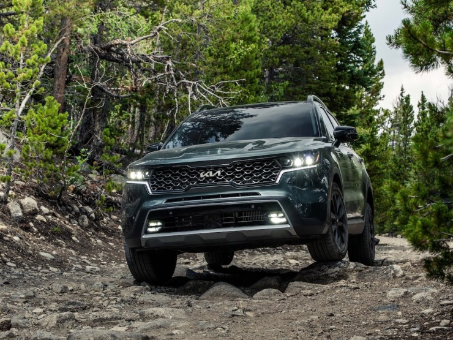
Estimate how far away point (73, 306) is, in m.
5.674
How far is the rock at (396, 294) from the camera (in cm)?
590.6
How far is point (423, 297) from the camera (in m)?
5.566
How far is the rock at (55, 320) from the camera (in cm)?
495.5
